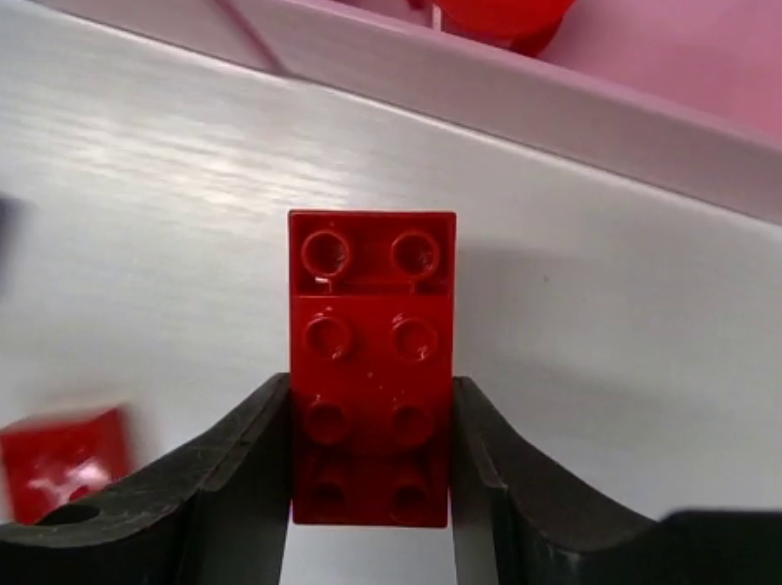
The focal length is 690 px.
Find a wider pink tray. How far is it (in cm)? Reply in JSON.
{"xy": [741, 61], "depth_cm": 18.4}
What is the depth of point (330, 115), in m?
0.192
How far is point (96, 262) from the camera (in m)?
0.199
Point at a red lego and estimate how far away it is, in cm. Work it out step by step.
Location: (370, 270)
Edges: (369, 522), (372, 212)
Size in the image = √((372 − 369)² + (522 − 212)²) = 310 px
True size ≈ 5.9 cm
Distance from the camera = focal length × true size ÷ size in the image = 690 × 5.9 ÷ 310 = 13.1 cm
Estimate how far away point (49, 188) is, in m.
0.197
